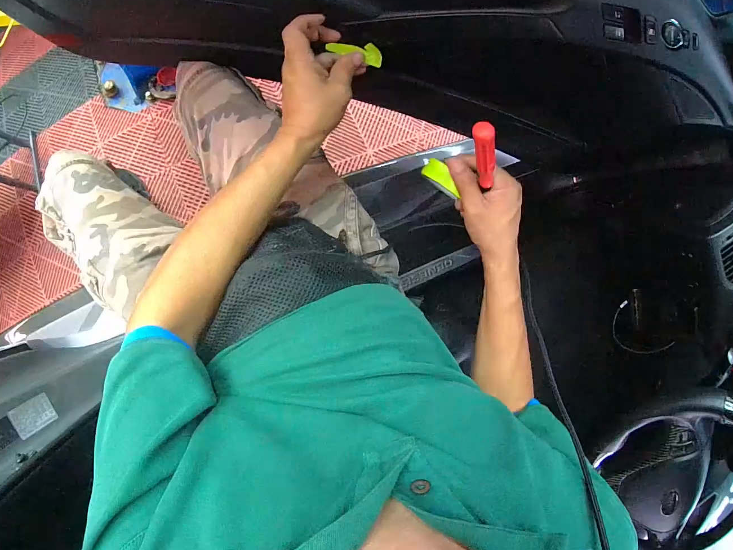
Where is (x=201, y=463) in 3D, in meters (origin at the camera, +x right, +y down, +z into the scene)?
(-0.102, 0.123, 0.180)

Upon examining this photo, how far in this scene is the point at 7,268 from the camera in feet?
2.284

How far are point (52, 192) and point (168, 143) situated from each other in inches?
23.97

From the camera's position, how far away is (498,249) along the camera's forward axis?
1.226 feet

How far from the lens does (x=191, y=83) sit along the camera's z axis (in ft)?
1.329

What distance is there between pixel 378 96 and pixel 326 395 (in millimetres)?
523

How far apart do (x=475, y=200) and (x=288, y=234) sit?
20.5 cm

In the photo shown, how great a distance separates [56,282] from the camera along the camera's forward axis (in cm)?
78.1

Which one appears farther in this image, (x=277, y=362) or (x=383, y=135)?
(x=383, y=135)

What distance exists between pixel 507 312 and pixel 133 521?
1.334 ft

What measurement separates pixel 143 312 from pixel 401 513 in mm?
261

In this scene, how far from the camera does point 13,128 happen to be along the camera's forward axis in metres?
0.662

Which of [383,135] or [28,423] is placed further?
[383,135]

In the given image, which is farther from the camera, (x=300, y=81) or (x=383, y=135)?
(x=383, y=135)

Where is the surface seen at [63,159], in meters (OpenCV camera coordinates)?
(-0.451, -0.192, 0.354)

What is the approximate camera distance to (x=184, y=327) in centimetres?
27.3

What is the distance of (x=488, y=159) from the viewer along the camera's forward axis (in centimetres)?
30.7

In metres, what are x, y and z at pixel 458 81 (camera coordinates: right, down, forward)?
(0.202, -0.386, 0.603)

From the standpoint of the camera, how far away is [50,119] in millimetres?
719

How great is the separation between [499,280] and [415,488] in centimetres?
26.7

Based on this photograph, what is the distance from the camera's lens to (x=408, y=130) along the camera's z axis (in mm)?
1070
